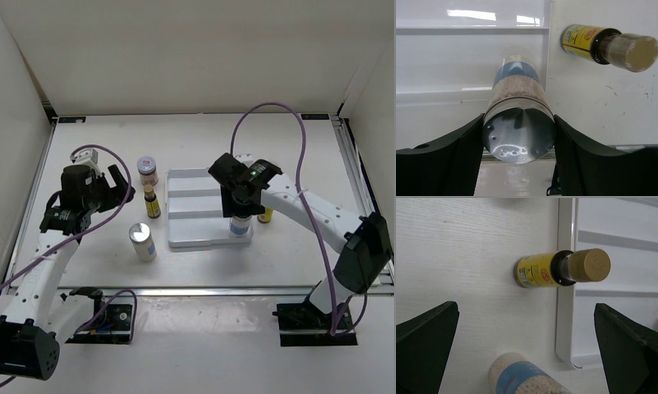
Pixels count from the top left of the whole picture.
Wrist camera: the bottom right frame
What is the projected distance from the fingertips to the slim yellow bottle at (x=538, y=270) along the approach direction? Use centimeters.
Around 9.4cm.
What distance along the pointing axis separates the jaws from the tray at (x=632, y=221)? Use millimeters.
Around 253mm.
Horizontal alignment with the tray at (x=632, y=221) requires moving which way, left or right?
Right.
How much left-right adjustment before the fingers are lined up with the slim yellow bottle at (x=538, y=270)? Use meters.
0.010m right.
